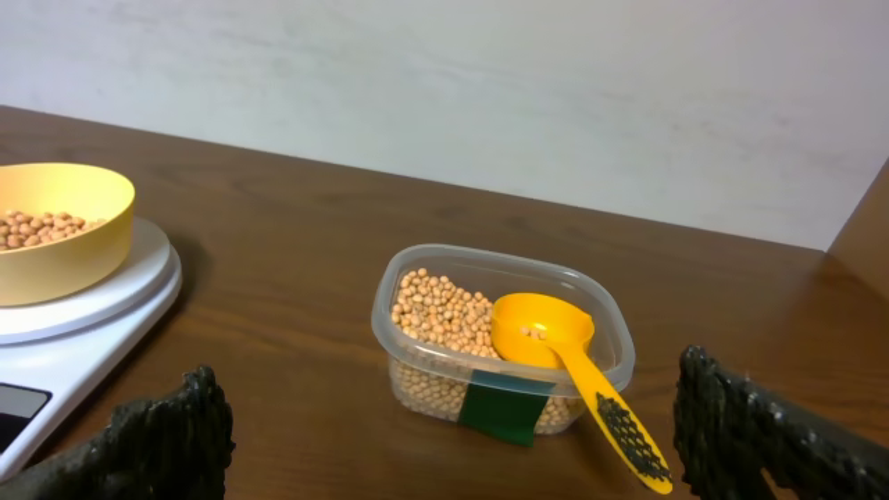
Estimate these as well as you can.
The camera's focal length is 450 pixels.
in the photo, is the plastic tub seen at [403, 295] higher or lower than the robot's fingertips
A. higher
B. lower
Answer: A. higher
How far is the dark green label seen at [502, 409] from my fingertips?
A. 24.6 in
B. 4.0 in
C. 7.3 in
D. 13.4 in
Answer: C. 7.3 in
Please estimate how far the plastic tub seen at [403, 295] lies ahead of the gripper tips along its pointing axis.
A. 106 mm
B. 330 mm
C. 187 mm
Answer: C. 187 mm
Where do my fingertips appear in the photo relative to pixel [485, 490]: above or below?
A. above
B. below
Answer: A. above
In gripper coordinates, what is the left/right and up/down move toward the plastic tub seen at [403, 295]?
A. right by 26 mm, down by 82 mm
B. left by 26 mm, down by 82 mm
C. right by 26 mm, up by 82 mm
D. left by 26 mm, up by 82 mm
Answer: B. left by 26 mm, down by 82 mm
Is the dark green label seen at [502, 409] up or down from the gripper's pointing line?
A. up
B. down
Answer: B. down
